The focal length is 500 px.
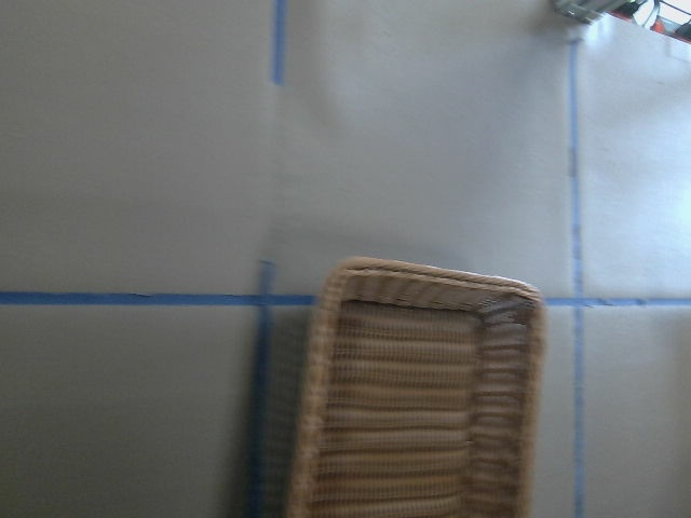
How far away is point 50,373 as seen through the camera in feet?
1.227

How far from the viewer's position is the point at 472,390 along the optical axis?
1.770ft

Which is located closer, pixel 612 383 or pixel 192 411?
pixel 192 411

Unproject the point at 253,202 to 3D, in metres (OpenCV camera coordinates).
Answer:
(-0.084, -0.054, 0.453)

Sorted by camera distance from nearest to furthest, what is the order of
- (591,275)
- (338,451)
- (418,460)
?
(338,451), (418,460), (591,275)

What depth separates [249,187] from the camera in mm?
453

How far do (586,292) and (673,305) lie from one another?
18.4 centimetres

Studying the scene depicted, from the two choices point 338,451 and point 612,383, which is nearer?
point 338,451

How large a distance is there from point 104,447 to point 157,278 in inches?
5.28

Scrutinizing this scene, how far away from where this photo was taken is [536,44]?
633 mm

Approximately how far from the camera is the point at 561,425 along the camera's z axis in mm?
613

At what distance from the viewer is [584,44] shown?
675 mm

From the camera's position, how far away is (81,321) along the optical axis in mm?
385

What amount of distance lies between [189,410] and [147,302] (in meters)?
0.093

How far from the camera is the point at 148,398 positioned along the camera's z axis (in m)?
0.395

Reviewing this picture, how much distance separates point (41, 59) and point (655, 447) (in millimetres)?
838

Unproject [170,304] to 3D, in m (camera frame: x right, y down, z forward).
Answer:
(-0.143, 0.035, 0.410)

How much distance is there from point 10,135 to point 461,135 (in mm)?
432

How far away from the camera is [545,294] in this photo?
0.614 meters

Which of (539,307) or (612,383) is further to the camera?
(612,383)

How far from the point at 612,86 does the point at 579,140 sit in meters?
0.113

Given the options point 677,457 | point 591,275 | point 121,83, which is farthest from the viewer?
point 677,457

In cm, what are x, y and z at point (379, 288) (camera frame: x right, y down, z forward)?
(3.1, 2.4, 45.9)
